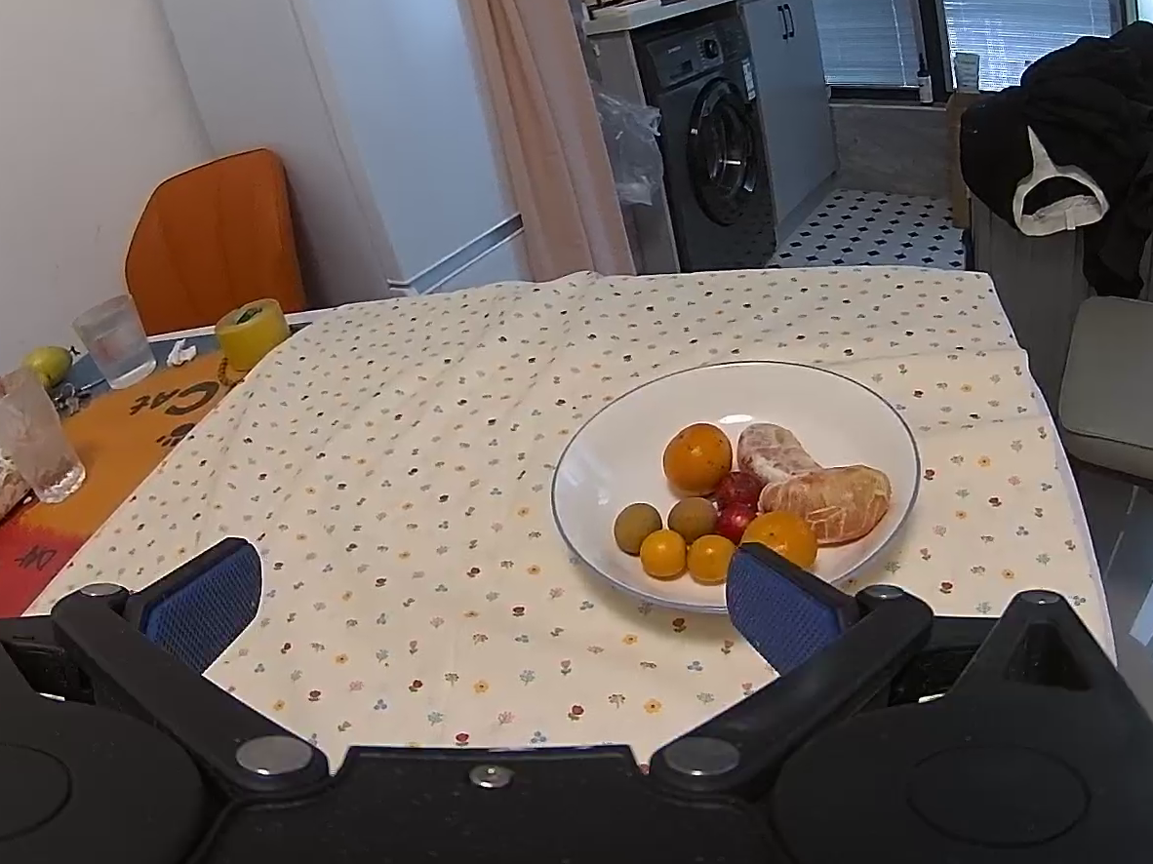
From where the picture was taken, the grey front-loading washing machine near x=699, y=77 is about one hundred eighty-two centimetres away.
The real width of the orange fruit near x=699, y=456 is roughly four centimetres.
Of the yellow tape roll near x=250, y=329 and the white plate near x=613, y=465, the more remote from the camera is the yellow tape roll.
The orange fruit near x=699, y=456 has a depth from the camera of forty centimetres.
